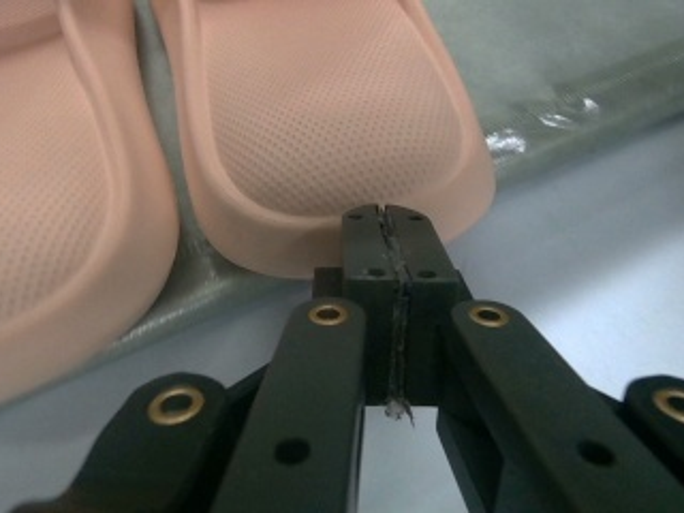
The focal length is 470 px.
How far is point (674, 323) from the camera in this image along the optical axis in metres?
0.13

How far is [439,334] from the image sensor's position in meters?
0.08

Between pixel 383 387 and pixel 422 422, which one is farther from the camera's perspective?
pixel 422 422

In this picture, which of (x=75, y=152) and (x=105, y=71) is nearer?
(x=75, y=152)

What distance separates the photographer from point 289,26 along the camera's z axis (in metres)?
0.16

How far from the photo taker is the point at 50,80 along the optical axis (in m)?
0.15

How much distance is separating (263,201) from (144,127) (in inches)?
2.18

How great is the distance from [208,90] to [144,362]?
3.18 inches

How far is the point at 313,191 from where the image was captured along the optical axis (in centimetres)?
11.9

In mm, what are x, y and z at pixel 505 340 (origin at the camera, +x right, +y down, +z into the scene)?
(25, 13, 71)

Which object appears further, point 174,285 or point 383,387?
point 174,285

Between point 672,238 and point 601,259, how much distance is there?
0.087ft

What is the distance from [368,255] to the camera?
88 millimetres

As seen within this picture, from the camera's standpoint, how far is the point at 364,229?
0.10m

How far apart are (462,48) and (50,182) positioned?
0.17m

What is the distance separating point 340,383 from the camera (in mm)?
62

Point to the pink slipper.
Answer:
(325,118)

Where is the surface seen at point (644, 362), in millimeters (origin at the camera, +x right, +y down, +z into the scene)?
(84, 29, 127)
